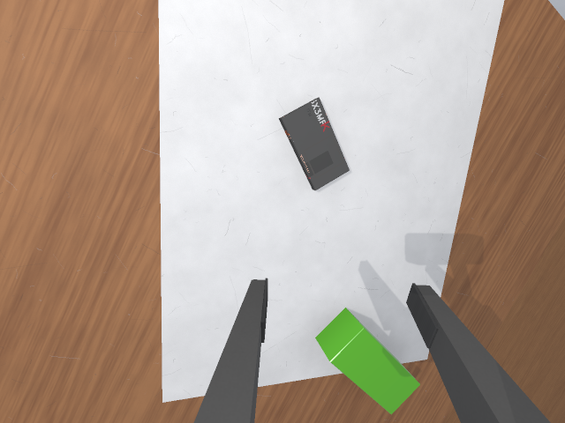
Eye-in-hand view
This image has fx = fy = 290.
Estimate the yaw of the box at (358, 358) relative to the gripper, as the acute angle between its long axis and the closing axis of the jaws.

47°

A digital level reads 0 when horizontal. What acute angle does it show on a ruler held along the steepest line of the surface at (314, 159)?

0°

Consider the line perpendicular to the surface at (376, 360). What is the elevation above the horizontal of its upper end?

90°

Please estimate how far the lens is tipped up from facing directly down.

21°

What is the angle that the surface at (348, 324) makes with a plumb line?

0°

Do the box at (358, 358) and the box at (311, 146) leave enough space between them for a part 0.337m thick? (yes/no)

no

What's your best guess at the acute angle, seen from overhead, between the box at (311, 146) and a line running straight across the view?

63°

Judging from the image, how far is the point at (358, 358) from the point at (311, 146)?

0.262m

